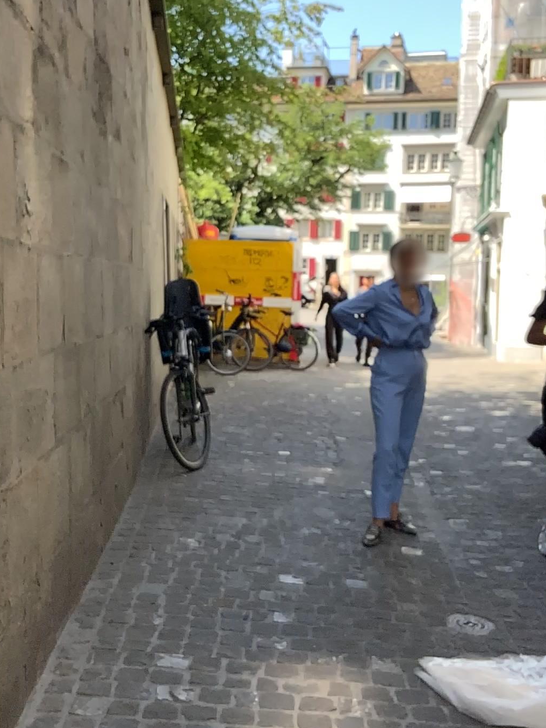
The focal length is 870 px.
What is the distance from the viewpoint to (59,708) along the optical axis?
263cm

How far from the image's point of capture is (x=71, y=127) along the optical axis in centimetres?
340

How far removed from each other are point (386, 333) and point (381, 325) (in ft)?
0.15

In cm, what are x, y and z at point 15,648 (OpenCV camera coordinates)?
(-73, 80, 254)

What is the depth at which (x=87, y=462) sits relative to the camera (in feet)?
12.3

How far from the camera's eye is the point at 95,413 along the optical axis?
3.92 m

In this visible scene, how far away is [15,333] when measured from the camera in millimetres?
2496

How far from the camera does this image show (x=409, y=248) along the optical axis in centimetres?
471

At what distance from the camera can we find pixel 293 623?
11.0ft

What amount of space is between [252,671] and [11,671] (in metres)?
0.82

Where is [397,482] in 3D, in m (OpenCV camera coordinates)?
(0.67, 0.63, 4.70)

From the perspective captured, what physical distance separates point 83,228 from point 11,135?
1165mm

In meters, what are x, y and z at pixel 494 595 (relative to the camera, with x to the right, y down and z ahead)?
(0.95, 0.99, 3.83)

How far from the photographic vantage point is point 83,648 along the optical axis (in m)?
3.04

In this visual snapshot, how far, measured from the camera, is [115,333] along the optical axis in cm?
458
